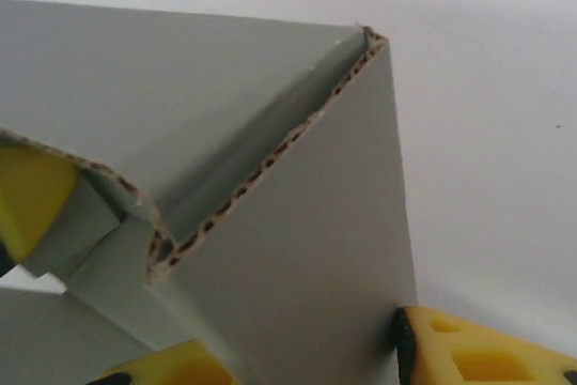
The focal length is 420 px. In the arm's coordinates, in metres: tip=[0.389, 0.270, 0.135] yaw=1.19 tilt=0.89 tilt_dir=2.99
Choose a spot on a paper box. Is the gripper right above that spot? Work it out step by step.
Paper box: pixel (310, 267)
Spot straight below the gripper: (348, 329)
Error right in the picture ≈ 0.004 m
Error up in the picture ≈ 0.008 m
Picture right, in the arm's axes = (cos(yaw), sin(yaw)) = (cos(1.19), sin(1.19)) = (0.372, 0.928)
Picture up, in the arm's axes = (-sin(yaw), cos(yaw)) = (-0.928, 0.372)
Move = error right × picture right + error up × picture up = 0.004 × (0.372, 0.928) + 0.008 × (-0.928, 0.372) = (-0.006, 0.007) m
Goal = tip + move = (0.389, 0.270) + (-0.006, 0.007) = (0.383, 0.277) m
Length of the move = √((-0.006)² + 0.007²) = 0.009 m
Lined up (within 0.02 m)? 0.009 < 0.02, so yes
